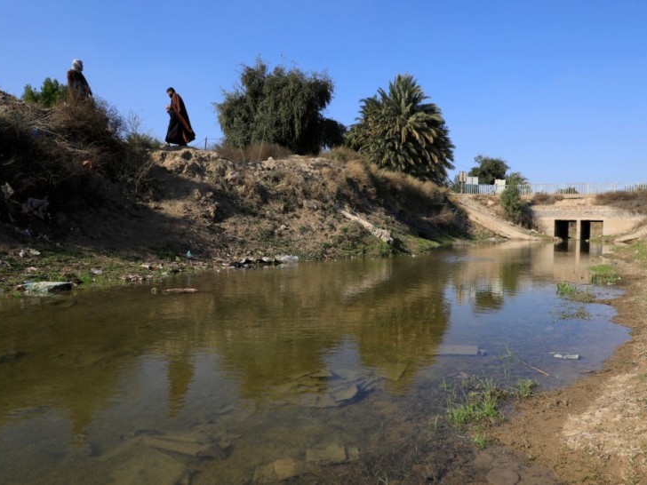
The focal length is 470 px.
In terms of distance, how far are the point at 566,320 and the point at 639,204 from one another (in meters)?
38.5

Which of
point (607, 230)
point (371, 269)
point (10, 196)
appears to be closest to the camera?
point (10, 196)

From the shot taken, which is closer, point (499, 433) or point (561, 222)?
point (499, 433)

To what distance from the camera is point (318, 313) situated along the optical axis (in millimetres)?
8822

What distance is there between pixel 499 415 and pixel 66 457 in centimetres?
367

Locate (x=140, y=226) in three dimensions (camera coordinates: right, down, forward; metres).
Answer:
(-6.13, -0.55, 15.79)

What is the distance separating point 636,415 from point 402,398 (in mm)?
2054

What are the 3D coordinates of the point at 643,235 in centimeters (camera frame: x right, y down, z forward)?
(1940, -41, 2830)

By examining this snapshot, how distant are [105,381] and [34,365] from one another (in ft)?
3.83

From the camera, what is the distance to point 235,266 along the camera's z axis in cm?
1531

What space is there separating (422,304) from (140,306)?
18.6ft

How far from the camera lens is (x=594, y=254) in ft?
80.4

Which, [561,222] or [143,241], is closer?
[143,241]

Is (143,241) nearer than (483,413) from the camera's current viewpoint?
No

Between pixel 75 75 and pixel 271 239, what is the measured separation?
9.20 meters

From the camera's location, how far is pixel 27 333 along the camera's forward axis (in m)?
6.93

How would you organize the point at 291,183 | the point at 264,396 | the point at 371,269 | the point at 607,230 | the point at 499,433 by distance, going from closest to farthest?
the point at 499,433, the point at 264,396, the point at 371,269, the point at 291,183, the point at 607,230

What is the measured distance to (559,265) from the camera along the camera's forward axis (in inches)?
739

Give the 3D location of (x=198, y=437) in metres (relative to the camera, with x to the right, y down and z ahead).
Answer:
(-1.04, 1.62, 3.91)

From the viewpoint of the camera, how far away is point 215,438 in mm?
3903

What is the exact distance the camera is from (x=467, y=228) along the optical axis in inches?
1543

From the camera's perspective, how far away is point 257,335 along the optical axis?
719 cm

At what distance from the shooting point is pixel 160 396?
4778mm
